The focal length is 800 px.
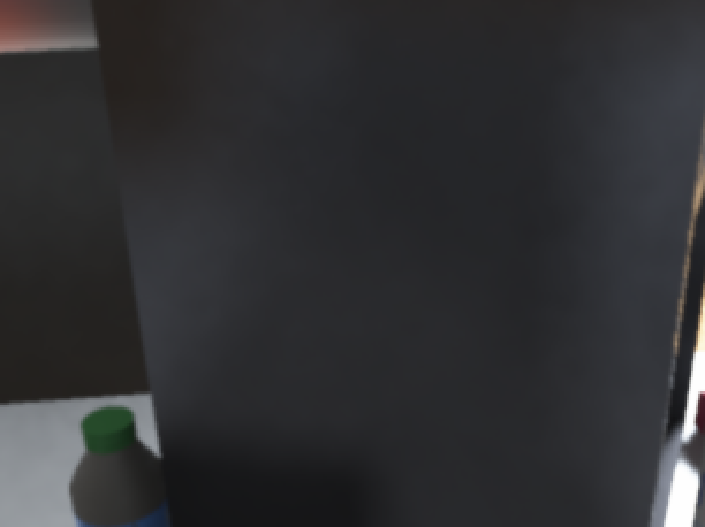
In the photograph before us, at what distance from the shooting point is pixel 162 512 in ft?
1.539

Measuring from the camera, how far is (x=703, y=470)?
1.598 ft

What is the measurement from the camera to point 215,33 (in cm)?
30.4

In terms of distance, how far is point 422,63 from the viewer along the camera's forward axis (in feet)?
0.891

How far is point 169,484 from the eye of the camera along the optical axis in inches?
16.25
